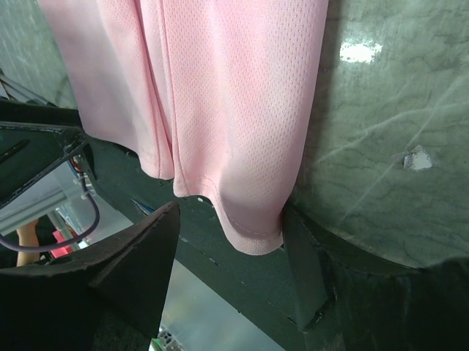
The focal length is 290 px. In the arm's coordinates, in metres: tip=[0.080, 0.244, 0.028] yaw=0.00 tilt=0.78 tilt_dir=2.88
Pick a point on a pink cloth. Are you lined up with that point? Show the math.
Pink cloth: pixel (201, 85)
Where the gripper would land if it went straight down: (230, 209)
Offset right in the picture ≈ -0.034 m
Offset up in the picture ≈ 0.052 m
Picture right, in the arm's axes = (cos(yaw), sin(yaw)) = (cos(0.00), sin(0.00)) = (1.000, 0.000)
Picture up, in the arm's axes = (-sin(yaw), cos(yaw)) = (0.000, 1.000)
Move = offset right * picture right + offset up * picture up = -0.034 * (1.000, 0.000) + 0.052 * (0.000, 1.000) = (-0.034, 0.052) m
Goal = tip + move = (0.080, 0.244) + (-0.034, 0.052) = (0.046, 0.296) m
Length of the move = sqrt((-0.034)^2 + 0.052^2) = 0.062 m
Lined up (within 0.02 m)? 0.062 >= 0.02, so no
